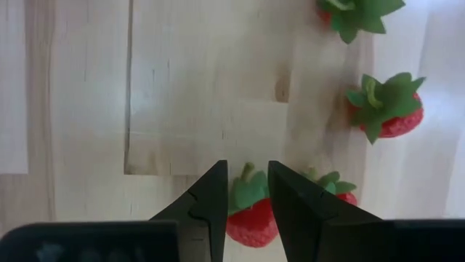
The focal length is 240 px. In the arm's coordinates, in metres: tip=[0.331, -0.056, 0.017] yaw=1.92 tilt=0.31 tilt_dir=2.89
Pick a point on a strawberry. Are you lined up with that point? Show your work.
Strawberry: pixel (251, 213)
Going straight down, the gripper lands at: (240, 157)
Gap right in the image: about 0.000 m
Gap up in the image: about -0.021 m
Image right, in the arm's axes = (cos(yaw), sin(yaw)) = (cos(1.92), sin(1.92)) = (-0.342, 0.940)
Image up, in the arm's axes = (-sin(yaw), cos(yaw)) = (-0.940, -0.342)
Move = gap right * image right + gap up * image up = 0.000 * (-0.342, 0.940) + (-0.021) * (-0.940, -0.342) = (0.020, 0.007) m
New position = tip + move = (0.331, -0.056) + (0.020, 0.007) = (0.351, -0.049) m
Distance to move = sqrt(0.020^2 + 0.007^2) = 0.021 m
Lined up (within 0.02 m)? 0.021 >= 0.02, so no
